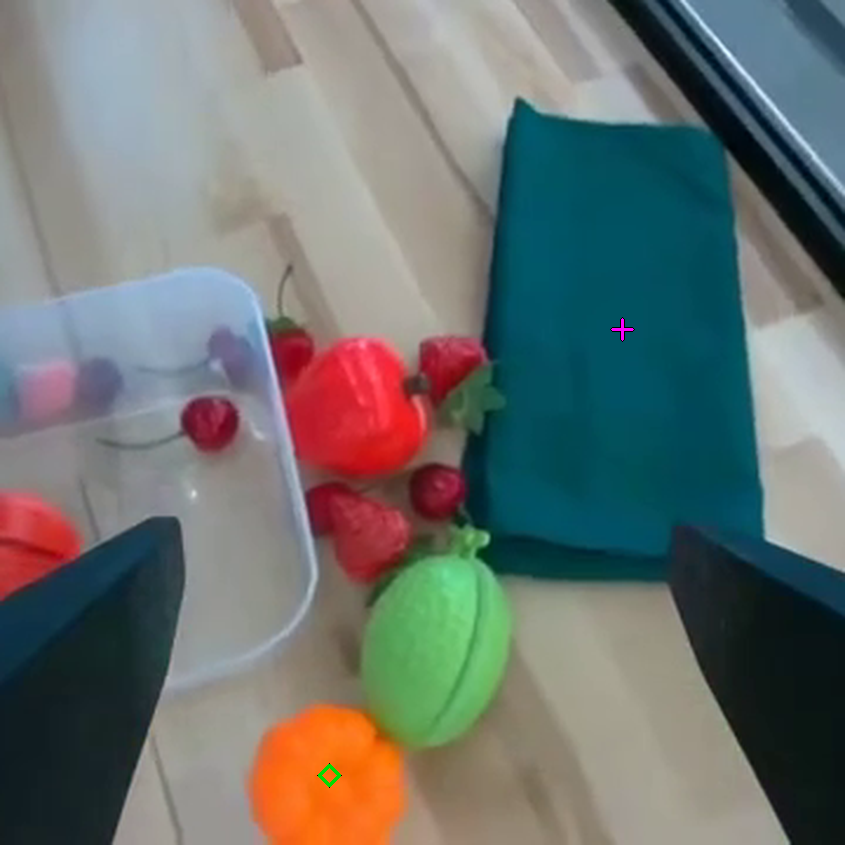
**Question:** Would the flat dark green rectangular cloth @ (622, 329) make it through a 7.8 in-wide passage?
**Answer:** Yes.

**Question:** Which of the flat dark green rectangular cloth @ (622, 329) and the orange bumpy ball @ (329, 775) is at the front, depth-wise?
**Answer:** The orange bumpy ball.

